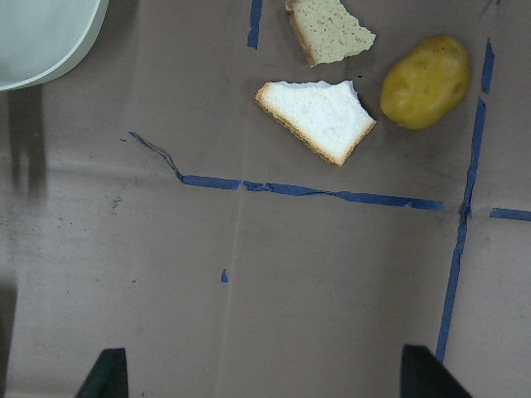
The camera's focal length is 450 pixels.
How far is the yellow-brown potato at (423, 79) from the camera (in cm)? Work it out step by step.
Real size: about 6.5 cm
Opposite edges: (404, 57), (450, 111)
Apparent size = sqrt((450 - 404)^2 + (111 - 57)^2) = 71 px
Distance from the camera = focal length * real size / apparent size = 450 * 6.5 / 71 = 41.2 cm
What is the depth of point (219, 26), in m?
0.43
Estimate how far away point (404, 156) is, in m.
0.46
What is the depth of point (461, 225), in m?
0.47
